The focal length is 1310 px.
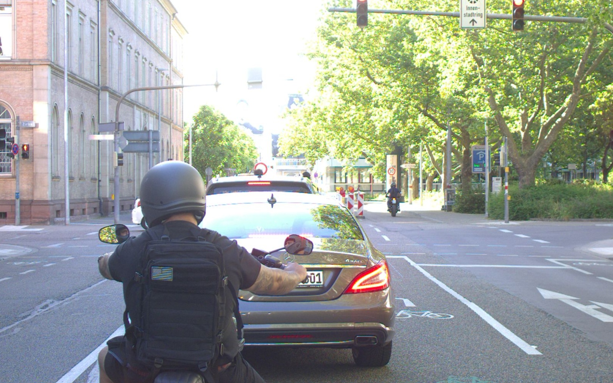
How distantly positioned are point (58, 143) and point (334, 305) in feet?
131

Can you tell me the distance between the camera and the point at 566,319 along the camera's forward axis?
49.5 ft

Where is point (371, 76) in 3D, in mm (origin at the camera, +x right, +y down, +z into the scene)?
(3933, -6933, 79694)

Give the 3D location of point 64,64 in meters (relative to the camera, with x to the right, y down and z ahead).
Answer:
(-8.95, -4.69, 48.68)

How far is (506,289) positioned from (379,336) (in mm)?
9856

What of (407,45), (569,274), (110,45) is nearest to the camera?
(569,274)

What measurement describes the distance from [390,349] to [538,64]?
42946 millimetres

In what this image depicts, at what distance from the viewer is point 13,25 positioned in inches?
1915

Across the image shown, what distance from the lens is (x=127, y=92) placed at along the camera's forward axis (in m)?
63.1

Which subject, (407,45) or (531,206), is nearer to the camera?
(531,206)

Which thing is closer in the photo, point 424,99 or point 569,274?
point 569,274

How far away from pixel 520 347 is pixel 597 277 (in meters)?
10.3

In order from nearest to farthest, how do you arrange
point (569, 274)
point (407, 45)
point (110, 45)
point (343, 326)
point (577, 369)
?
point (343, 326) → point (577, 369) → point (569, 274) → point (110, 45) → point (407, 45)

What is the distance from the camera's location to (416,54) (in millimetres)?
68925

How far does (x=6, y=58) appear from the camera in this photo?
4828 centimetres

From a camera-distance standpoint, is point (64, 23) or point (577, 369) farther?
point (64, 23)

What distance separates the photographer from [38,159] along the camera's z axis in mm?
48402

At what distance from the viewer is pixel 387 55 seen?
2789 inches

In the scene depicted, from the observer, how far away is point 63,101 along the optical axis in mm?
49024

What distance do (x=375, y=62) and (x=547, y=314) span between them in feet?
198

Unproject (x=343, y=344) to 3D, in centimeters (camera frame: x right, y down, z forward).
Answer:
(27, 111, 962)

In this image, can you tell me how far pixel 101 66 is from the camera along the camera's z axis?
58080 mm

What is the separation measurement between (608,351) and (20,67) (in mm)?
39197
